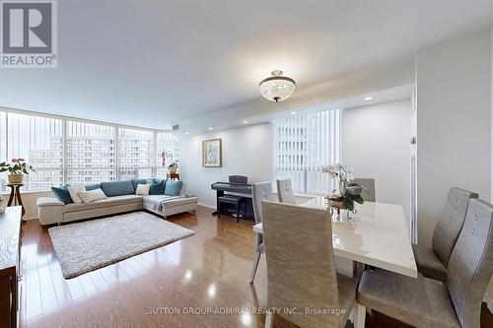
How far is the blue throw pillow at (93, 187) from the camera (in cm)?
497.3
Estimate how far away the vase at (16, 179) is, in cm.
390.3
